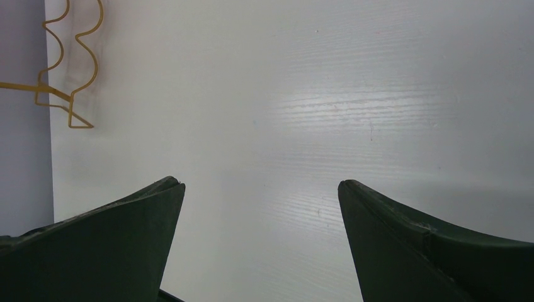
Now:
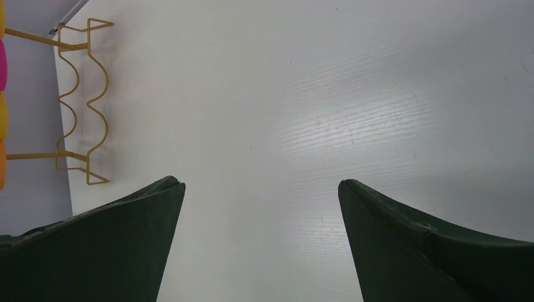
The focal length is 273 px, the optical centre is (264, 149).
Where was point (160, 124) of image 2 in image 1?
[156, 77]
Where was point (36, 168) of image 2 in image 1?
[13, 99]
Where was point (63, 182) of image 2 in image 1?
[43, 119]
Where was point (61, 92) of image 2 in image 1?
[47, 18]
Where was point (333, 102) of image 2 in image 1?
[358, 89]
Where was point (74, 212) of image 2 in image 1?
[53, 153]
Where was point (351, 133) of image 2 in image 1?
[371, 127]
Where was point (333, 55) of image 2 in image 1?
[369, 34]
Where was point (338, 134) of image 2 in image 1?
[356, 127]
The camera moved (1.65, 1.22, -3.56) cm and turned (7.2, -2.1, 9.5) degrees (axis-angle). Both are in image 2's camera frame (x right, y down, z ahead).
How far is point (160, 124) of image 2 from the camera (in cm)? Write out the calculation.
Same point in image 1: (156, 77)
Lens distortion: small
Without the rotation = (156, 77) rotated by (-7.2, 2.1, -9.5) degrees = (162, 130)
Shift in y = 130 − 124 = 6 px, too small to triangulate
Depth ≈ 49.2 cm
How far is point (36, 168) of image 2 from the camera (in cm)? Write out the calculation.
Same point in image 1: (13, 99)
Lens distortion: small
Without the rotation = (13, 99) rotated by (-7.2, 2.1, -9.5) degrees = (30, 174)
Shift in x = 30 − 36 = -6 px, too small to triangulate
Depth ≈ 72.1 cm
